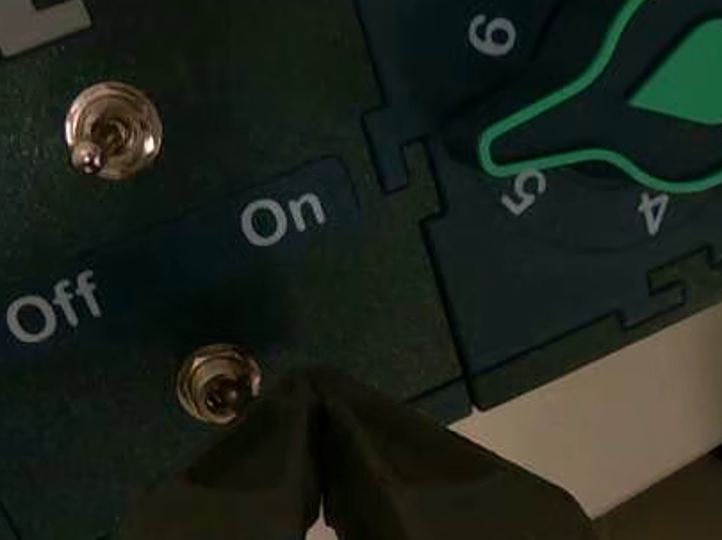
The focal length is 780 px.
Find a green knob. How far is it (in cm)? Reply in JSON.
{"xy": [649, 100], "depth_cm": 13.8}
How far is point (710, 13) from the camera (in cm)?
13.7
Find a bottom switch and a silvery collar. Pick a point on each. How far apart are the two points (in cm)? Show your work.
Bottom switch: pixel (218, 384), depth ≈ 15.5 cm
Silvery collar: pixel (111, 132), depth ≈ 13.9 cm
Difference across the image ≈ 5.1 cm
Depth difference = 15.5 − 13.9 = 1.6 cm
Total distance = √(difference across the image² + depth difference²) = √(5.1² + 1.6²) = 5.3 cm
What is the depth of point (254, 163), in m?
0.147
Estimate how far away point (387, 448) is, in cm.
10.0
